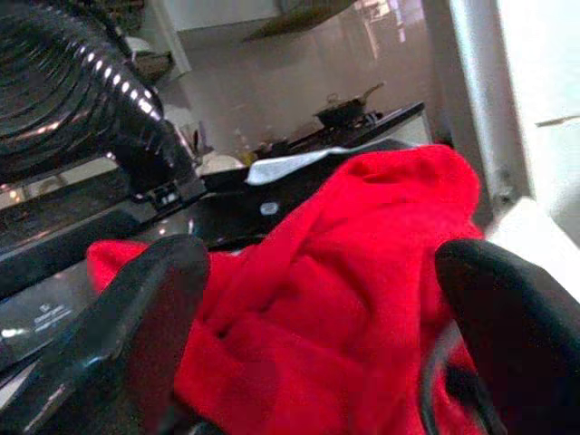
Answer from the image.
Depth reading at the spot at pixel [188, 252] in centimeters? 9.0 cm
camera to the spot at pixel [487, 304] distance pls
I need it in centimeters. 8.2 cm
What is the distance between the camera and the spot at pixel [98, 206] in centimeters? 54.9 cm
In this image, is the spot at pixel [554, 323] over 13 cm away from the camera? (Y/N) N
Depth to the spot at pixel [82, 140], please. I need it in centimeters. 47.9 cm
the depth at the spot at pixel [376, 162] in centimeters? 27.4 cm
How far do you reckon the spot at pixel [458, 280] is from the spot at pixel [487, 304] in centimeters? 1.2 cm
